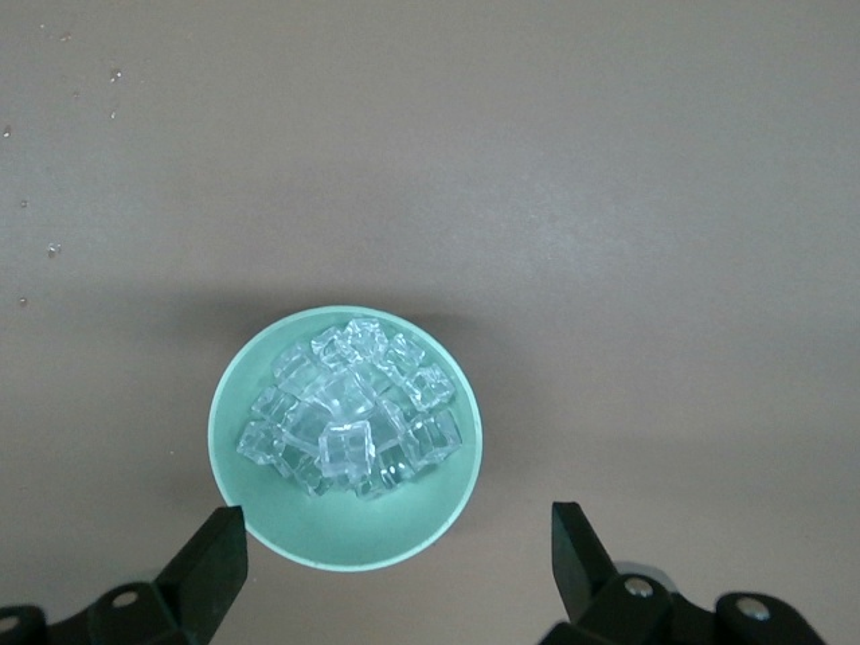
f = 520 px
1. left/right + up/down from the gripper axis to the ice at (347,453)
34 mm left and 23 mm down.
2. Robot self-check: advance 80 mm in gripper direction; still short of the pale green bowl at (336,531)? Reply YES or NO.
YES.
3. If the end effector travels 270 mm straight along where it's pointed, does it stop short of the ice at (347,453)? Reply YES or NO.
NO.
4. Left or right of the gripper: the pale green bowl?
Left.
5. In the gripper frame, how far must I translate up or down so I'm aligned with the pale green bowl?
64 mm down.
